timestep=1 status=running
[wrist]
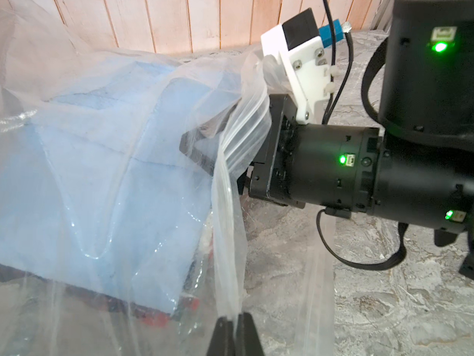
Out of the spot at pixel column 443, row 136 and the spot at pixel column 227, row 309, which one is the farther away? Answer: the spot at pixel column 443, row 136
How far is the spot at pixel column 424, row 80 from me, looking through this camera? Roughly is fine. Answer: about 4 in
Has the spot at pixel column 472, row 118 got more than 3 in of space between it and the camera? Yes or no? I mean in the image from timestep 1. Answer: yes
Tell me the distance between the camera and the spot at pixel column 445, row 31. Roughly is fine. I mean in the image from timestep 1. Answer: about 4 in
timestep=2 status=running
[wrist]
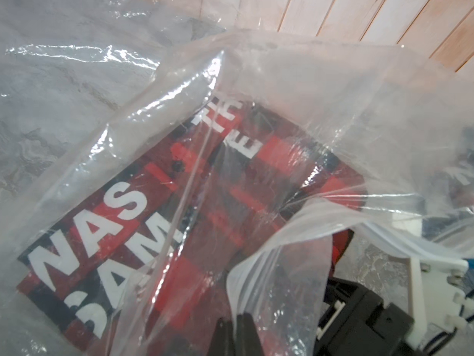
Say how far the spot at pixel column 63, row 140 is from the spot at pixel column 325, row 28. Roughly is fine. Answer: about 17 in
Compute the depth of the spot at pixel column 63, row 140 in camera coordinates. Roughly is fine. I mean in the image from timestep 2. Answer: about 10 in
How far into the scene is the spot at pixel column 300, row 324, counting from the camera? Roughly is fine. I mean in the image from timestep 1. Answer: about 11 in
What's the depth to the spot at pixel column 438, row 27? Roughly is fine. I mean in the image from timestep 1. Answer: about 4 in
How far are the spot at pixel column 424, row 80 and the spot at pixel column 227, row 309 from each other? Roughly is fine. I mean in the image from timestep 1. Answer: about 5 in
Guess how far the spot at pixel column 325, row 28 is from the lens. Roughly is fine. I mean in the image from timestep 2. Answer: about 17 in
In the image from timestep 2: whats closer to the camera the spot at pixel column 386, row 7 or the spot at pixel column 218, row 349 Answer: the spot at pixel column 218, row 349
